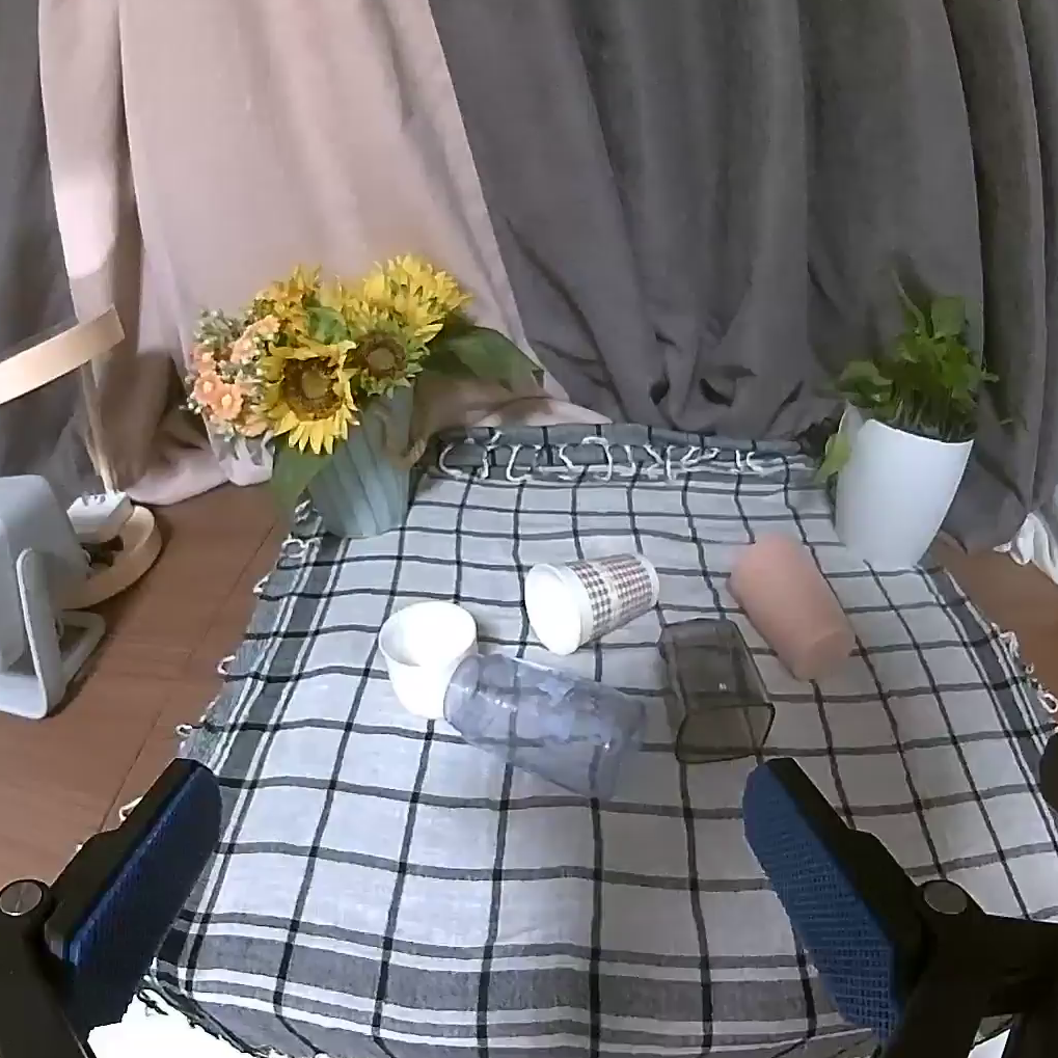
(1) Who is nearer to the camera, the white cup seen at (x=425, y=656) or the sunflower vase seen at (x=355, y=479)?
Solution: the white cup
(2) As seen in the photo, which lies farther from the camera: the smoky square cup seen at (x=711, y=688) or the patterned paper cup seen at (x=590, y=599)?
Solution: the patterned paper cup
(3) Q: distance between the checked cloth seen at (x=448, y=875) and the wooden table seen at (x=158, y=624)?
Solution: approximately 39.2 cm
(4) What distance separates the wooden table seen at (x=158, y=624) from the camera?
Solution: approximately 57.2 cm
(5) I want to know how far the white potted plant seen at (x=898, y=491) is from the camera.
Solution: approximately 50.3 cm
